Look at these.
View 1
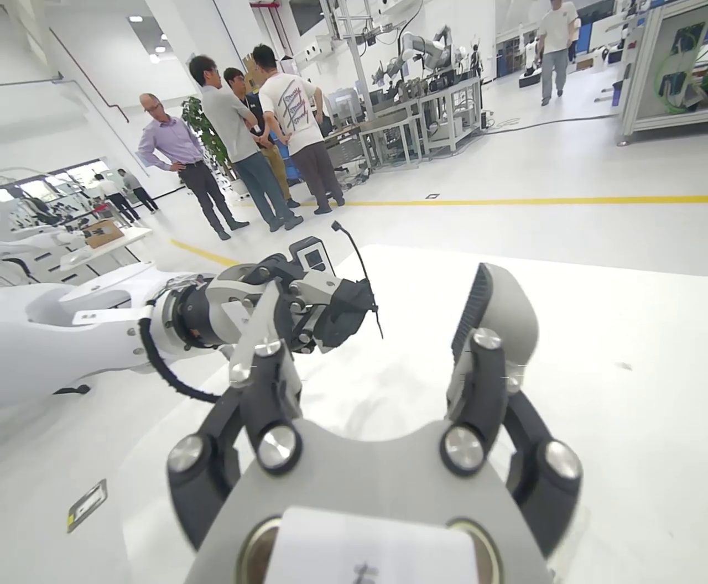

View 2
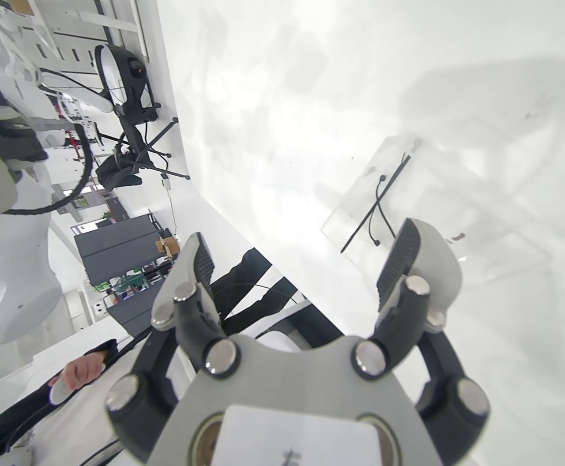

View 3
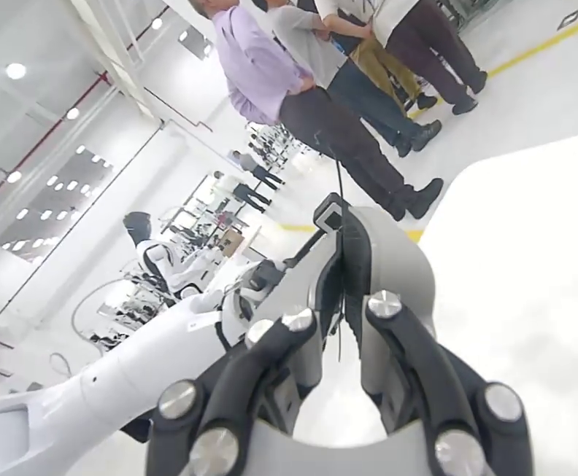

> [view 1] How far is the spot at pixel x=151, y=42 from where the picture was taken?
478 centimeters
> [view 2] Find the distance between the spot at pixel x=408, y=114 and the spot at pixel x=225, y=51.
23 centimeters
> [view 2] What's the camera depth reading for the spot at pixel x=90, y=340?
387 centimeters
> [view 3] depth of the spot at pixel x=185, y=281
292 centimeters
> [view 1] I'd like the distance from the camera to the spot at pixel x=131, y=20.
454 centimeters
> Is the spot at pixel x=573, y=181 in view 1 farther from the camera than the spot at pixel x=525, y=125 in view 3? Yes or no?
yes
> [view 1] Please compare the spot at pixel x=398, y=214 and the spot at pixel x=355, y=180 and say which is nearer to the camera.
the spot at pixel x=398, y=214
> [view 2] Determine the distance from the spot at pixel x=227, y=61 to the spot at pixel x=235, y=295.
93 centimeters
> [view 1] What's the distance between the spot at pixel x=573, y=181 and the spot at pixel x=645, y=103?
95 centimeters
